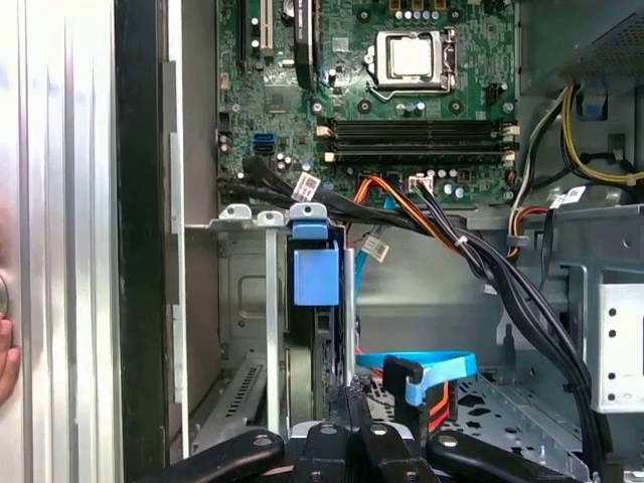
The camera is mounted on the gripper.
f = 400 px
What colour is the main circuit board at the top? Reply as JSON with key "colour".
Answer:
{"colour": "green"}
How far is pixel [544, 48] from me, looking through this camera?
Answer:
Around 0.299 meters.
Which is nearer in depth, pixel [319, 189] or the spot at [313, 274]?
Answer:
The spot at [313, 274].
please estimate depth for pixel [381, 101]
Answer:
Around 0.323 meters.
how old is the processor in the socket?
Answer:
Can't tell from the photo.
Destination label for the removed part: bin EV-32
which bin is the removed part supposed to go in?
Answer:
The removed part should go in bin EV-32.
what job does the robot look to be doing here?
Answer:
It looks like a gripper is working inside an open desktop computer case, probably to assemble or take apart components.
